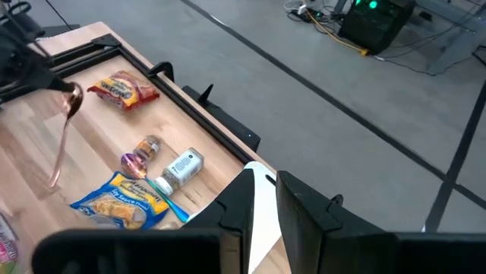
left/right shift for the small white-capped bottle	0.142 meters to the left
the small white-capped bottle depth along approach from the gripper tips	0.364 meters
